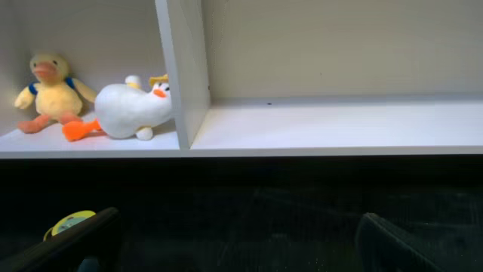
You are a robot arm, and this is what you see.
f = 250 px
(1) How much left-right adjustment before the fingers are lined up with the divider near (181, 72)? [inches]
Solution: left: 2.9 inches
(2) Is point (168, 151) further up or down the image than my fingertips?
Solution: up
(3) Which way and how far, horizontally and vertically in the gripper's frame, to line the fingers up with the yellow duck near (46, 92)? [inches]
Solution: left: 12.5 inches / down: 1.9 inches
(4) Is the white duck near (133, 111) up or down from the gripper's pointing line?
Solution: down
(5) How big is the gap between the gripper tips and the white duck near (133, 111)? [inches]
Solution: 10.6 inches
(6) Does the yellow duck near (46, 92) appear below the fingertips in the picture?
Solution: no
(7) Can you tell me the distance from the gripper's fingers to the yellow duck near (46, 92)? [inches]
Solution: 17.4 inches
